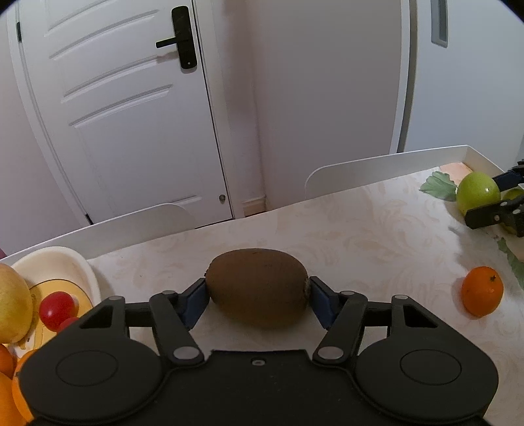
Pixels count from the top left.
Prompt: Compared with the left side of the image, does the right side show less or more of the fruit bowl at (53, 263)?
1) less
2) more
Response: 1

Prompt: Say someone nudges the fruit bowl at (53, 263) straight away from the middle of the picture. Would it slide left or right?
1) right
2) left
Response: 2

